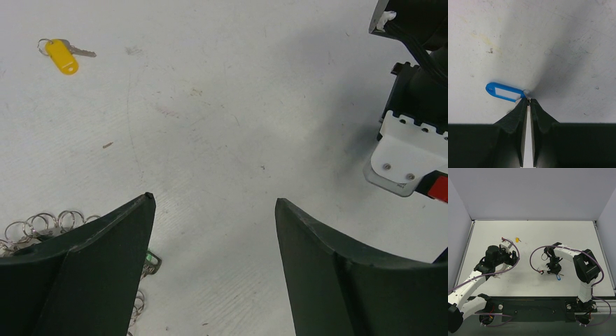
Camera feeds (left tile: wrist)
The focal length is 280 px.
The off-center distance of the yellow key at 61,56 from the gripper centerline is 19.3 centimeters to the left.
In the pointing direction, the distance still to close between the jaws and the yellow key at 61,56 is 23.2 centimeters.
